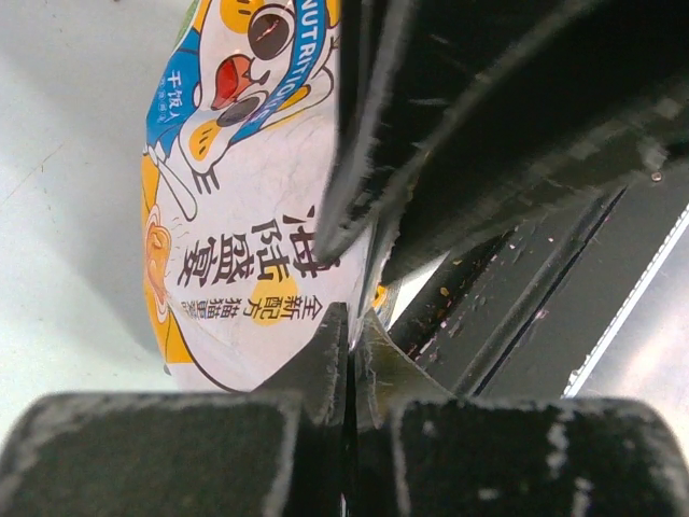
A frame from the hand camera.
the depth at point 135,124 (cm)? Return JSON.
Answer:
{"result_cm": 40.3}
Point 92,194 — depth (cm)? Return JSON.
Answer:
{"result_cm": 38.8}
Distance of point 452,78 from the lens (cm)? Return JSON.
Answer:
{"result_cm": 6.3}
